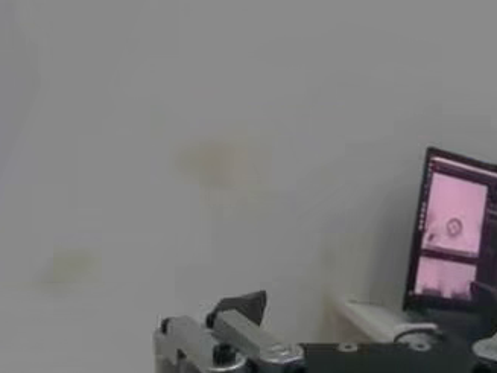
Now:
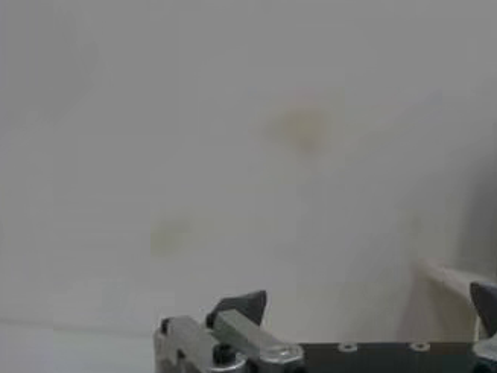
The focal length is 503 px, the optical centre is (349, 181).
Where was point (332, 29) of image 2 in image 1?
[242, 63]
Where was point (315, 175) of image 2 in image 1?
[222, 209]
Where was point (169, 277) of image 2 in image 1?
[60, 316]
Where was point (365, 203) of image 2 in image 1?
[273, 237]
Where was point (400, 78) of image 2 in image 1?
[311, 113]
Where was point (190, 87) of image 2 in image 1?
[90, 117]
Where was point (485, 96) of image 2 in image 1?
[396, 132]
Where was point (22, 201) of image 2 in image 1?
out of view
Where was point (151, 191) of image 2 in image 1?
[42, 224]
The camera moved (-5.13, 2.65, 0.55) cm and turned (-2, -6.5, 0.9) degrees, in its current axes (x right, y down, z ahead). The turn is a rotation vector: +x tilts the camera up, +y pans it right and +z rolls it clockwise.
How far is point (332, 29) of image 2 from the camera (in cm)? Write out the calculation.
Same point in image 1: (242, 63)
Lens distortion: small
Without the rotation = (242, 63) rotated by (2, 6.5, -0.9) degrees = (298, 48)
Parallax in x = 298 - 332 = -34 px
Pixels from centre = 298 - 349 = -51 px
Depth = (focal length * move right - pixels from centre * move ahead) / parallax = (503 * (-5.13) - (-51) * 0.55) / (-34) = (-2580.39 - (-28.05)) / (-34) = -2552.34 / (-34) = 75.1 cm
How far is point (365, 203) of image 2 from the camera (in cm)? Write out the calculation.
Same point in image 1: (273, 237)
Lens distortion: small
Without the rotation = (273, 237) rotated by (2, 6.5, -0.9) degrees = (332, 220)
Parallax in x = 332 - 365 = -33 px
Pixels from centre = 332 - 349 = -17 px
Depth = (focal length * move right - pixels from centre * move ahead) / parallax = (503 * (-5.13) - (-17) * 0.55) / (-33) = (-2580.39 - (-9.35)) / (-33) = -2571.04 / (-33) = 77.9 cm
